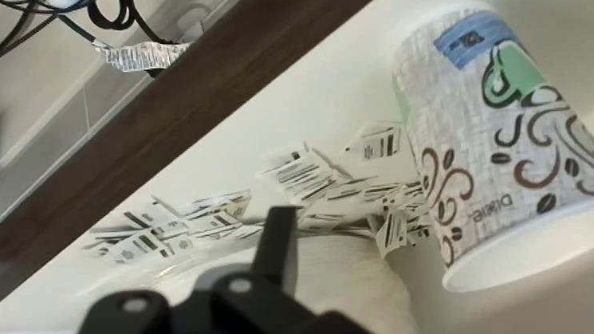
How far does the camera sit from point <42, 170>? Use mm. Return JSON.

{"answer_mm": 1113}

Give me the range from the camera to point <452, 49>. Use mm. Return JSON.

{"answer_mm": 245}

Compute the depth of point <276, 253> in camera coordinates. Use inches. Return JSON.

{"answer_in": 5.1}

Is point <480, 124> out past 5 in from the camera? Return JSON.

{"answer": true}

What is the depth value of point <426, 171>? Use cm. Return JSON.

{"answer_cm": 23.7}

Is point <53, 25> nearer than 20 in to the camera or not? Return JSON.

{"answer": false}

